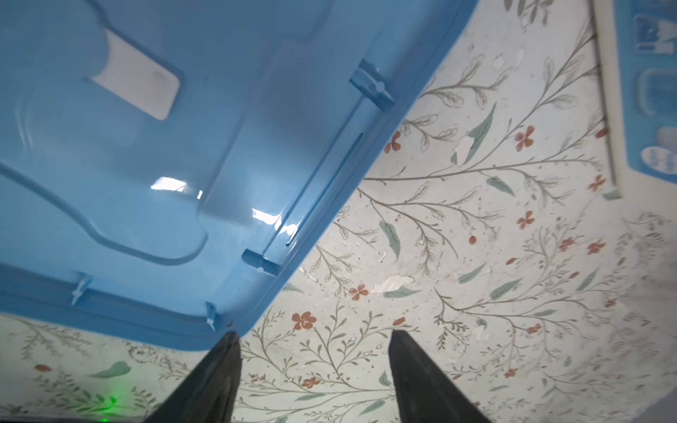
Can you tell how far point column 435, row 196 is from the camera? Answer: 15.1 cm
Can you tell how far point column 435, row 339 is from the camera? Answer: 22.2 cm
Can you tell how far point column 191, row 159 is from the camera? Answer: 11.0 cm
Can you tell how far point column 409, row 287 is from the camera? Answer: 18.3 cm
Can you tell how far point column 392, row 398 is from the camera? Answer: 25.6 cm
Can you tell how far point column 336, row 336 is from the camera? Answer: 19.3 cm
